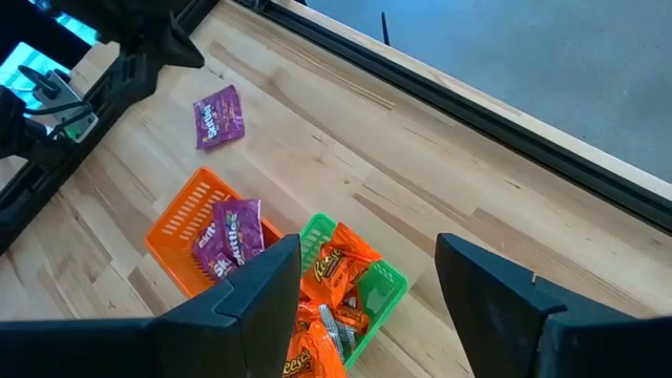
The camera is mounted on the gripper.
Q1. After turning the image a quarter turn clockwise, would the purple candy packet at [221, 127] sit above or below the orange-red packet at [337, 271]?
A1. above

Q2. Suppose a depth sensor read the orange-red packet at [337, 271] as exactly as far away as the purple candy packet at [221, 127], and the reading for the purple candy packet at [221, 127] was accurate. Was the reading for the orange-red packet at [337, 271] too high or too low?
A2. too high

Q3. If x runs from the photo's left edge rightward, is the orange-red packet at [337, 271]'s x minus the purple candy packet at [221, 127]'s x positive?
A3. yes

